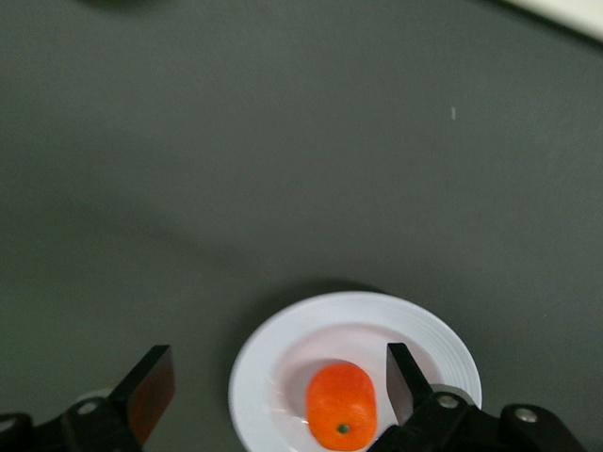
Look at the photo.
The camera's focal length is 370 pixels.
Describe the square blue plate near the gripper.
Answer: The plate near the gripper is actually round and white, not square and blue.
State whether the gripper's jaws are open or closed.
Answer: The gripper's jaws are open, with a wide gap between them.
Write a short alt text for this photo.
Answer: A robot gripper reaches toward an orange fruit on a white plate resting on a grey surface.
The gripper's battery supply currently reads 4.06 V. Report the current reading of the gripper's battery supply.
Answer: The gripper's battery supply currently reads 4.06 V.
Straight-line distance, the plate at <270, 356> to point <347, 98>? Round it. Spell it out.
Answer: nine inches
